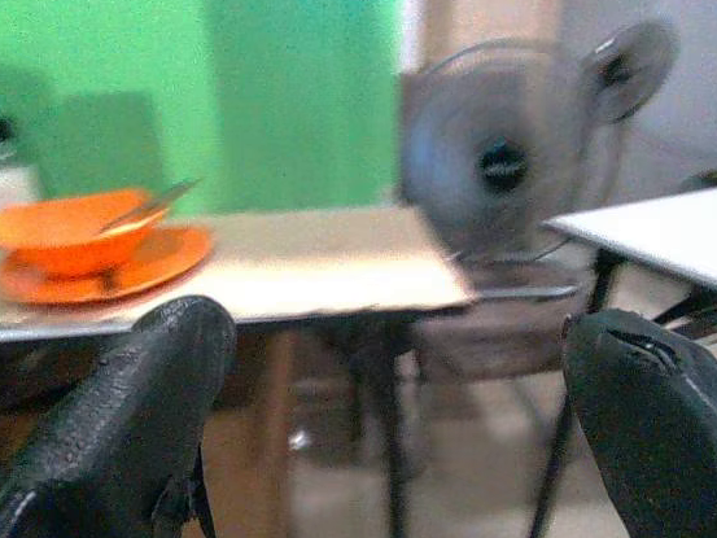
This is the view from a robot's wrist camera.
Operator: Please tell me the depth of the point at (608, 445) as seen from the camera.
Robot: roughly 8.4 cm
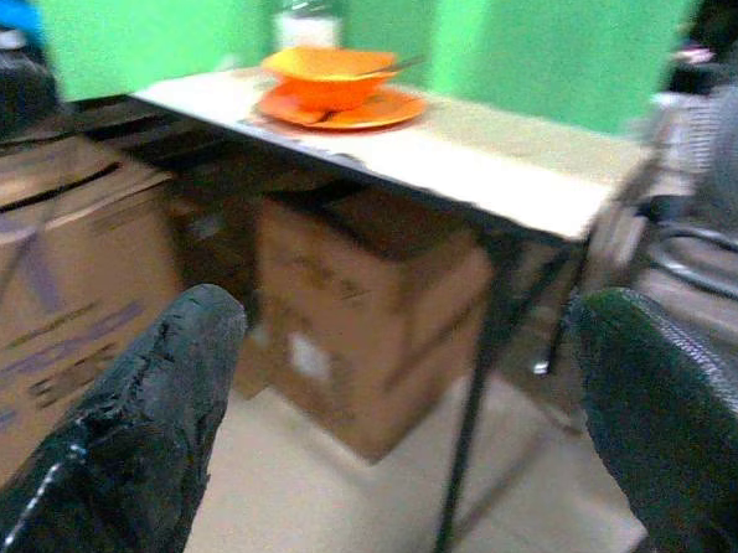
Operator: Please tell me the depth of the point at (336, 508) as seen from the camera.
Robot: roughly 95.2 cm
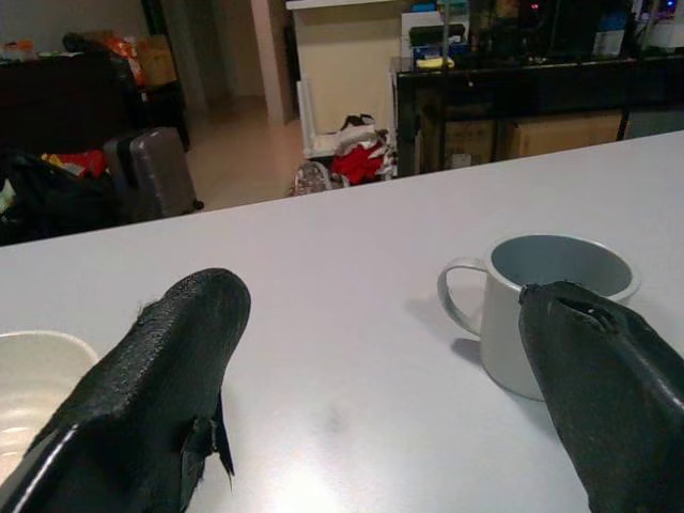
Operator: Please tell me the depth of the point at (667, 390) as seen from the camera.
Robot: roughly 6.3 cm
